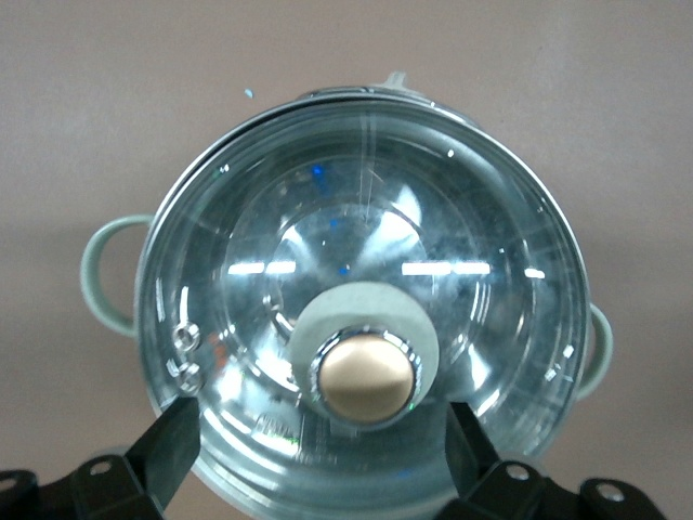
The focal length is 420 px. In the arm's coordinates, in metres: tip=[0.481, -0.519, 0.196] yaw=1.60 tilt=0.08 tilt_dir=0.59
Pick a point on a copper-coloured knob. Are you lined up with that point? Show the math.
Copper-coloured knob: pixel (366, 374)
Spot straight below the gripper: (324, 410)
Gap right in the image ≈ 0.018 m
Gap up in the image ≈ 0.016 m
Image right, in the arm's axes = (cos(yaw), sin(yaw)) = (cos(1.60), sin(1.60)) = (-0.029, 1.000)
Image up, in the arm's axes = (-sin(yaw), cos(yaw)) = (-1.000, -0.029)
Move = gap right * image right + gap up * image up = 0.018 * (-0.029, 1.000) + 0.016 * (-1.000, -0.029) = (-0.017, 0.018) m
Target = tip + move = (0.481, -0.519) + (-0.017, 0.018) = (0.464, -0.501) m
Length of the move = sqrt((-0.017)^2 + 0.018^2) = 0.025 m
Lined up (within 0.02 m)? 0.025 >= 0.02, so no
